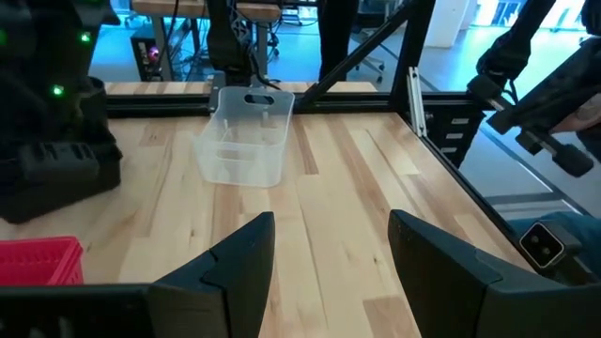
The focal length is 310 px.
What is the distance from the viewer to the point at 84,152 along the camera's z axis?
30.3 cm

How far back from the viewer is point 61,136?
0.31 m

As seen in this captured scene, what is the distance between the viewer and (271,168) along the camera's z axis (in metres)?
0.45

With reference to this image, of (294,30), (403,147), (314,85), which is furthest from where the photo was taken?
(294,30)

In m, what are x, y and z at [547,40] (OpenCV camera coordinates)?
(3.469, -1.873, 4.290)

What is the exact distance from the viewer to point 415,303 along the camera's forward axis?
8.6 centimetres

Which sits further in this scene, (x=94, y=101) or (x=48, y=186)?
(x=94, y=101)

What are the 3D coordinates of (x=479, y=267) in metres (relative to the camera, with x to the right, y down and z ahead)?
(0.038, 0.020, 0.065)

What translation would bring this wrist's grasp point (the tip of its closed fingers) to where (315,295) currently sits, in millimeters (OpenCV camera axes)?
(2, 116, 224)

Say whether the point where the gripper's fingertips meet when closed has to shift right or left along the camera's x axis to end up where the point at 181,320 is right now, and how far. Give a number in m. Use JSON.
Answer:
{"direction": "left", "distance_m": 0.027}

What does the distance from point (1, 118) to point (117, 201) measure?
0.17 m

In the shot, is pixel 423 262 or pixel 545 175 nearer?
pixel 423 262

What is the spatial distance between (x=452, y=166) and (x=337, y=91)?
332mm

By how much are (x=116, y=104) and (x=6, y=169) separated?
12.06 inches

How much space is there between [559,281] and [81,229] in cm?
58.9

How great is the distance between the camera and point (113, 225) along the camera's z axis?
0.39 meters

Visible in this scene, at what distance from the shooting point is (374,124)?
2.168 feet

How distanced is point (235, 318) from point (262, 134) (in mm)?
542

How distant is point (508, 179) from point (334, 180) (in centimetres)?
200.4

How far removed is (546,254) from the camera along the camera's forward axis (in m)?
0.36

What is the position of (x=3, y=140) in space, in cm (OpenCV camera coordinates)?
(-28.0, -3.0, 28.1)

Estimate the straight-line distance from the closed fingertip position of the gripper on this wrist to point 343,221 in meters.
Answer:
0.32

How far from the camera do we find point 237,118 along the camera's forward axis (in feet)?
2.02

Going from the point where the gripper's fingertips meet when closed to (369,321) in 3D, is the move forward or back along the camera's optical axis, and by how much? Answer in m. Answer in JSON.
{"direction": "forward", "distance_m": 0.205}

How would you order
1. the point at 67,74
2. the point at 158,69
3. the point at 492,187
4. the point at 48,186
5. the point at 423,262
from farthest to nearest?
the point at 158,69 > the point at 492,187 > the point at 48,186 > the point at 67,74 > the point at 423,262

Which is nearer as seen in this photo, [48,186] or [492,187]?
[48,186]

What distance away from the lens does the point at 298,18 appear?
13.706ft
